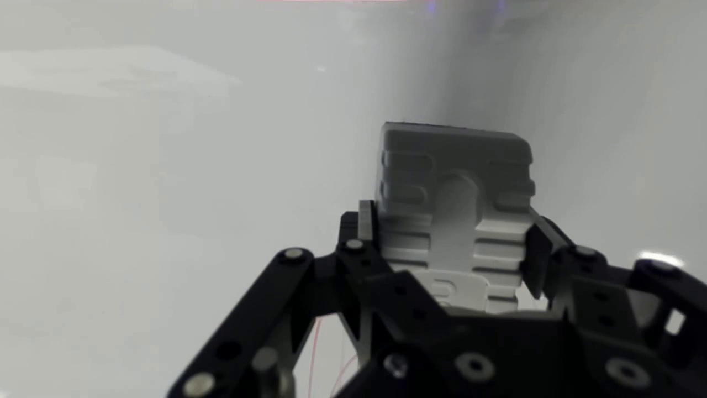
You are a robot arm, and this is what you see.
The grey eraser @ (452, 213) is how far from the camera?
15.1 cm
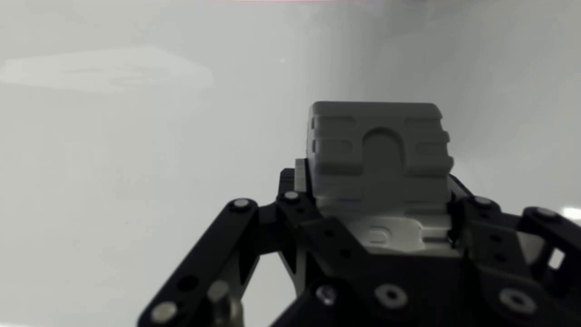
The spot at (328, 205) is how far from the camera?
13.7 cm
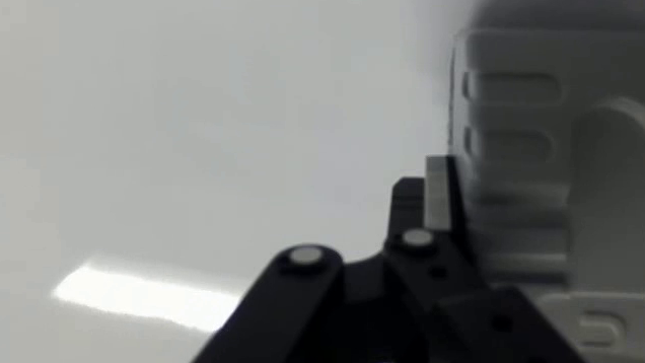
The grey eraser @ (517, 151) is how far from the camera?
14.9 cm
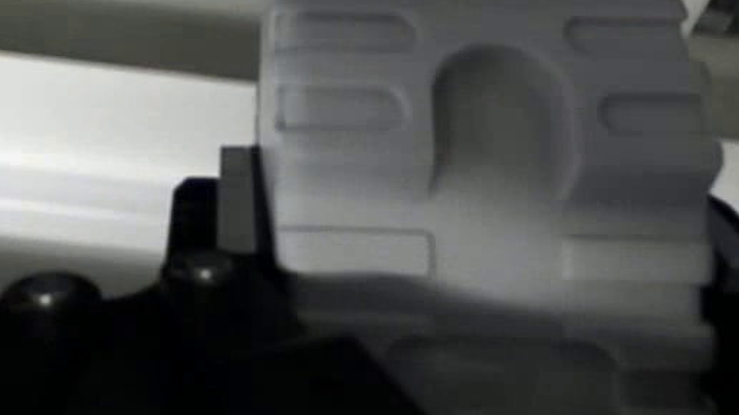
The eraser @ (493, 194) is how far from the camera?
14.9 cm
